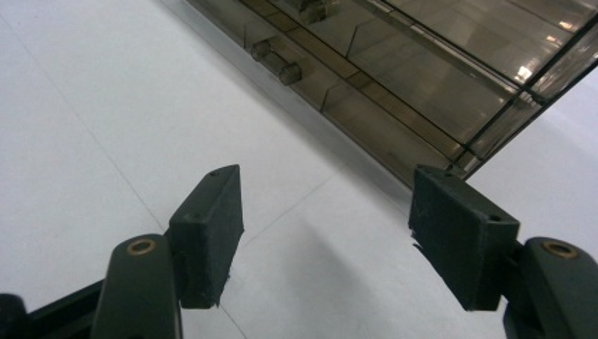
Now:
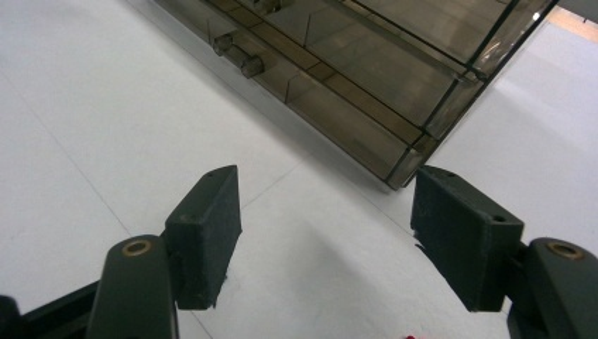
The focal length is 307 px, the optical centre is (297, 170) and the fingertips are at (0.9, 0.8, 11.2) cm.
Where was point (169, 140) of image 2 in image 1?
[206, 144]
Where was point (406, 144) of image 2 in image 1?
[449, 161]
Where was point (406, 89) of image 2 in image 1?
[453, 105]
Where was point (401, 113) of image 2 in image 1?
[444, 129]
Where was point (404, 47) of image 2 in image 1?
[453, 63]
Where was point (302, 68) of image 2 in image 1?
[341, 77]
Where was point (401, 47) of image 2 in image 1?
[450, 63]
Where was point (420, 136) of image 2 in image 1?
[463, 153]
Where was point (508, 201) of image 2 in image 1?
[540, 221]
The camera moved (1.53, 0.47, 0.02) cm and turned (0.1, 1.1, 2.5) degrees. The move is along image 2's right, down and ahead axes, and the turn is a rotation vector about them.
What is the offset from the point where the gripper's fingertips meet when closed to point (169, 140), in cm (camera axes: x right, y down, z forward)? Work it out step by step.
Match in image 1: (206, 144)
Lens distortion: small
Without the rotation = (206, 144) rotated by (-0.1, -1.1, -2.5) degrees = (199, 149)
Parallax in x = 199 - 169 = 30 px
Pixels from centre = 199 - 297 = -98 px
Depth = (focal length * move right - pixels from centre * move ahead) / parallax = (307 * 1.53 - (-98) * 0.02) / 30 = (469.71 - (-1.96)) / 30 = 471.67 / 30 = 15.7 cm
Right of the camera = (x - centre x) * depth / focal length = (169 - 297) * 15.7 / 307 = -6.5 cm
Down from the camera = (y - centre y) * depth / focal length = (140 - 170) * 15.7 / 307 = -1.5 cm
Offset = (right, down, depth) - fingertips = (-6.5, -1.5, 15.7) - (0.9, 0.8, 11.2) = (-7.4, -2.3, 4.5) cm
Would the fingertips close on that exact spot? no
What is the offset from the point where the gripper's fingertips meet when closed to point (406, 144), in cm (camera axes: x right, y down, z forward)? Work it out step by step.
Match in image 1: (449, 161)
Lens distortion: small
Without the rotation = (449, 161) rotated by (-0.1, -1.1, -2.5) degrees = (441, 155)
Parallax in x = 441 - 406 = 35 px
Pixels from centre = 441 - 297 = 144 px
Depth = (focal length * move right - pixels from centre * move ahead) / parallax = (307 * 1.53 - 144 * 0.02) / 35 = (469.71 - 2.88) / 35 = 466.83 / 35 = 13.3 cm
Right of the camera = (x - centre x) * depth / focal length = (406 - 297) * 13.3 / 307 = 4.7 cm
Down from the camera = (y - centre y) * depth / focal length = (144 - 170) * 13.3 / 307 = -1.1 cm
Offset = (right, down, depth) - fingertips = (4.7, -1.1, 13.3) - (0.9, 0.8, 11.2) = (3.8, -1.9, 2.1) cm
Would the fingertips close on that exact spot? no
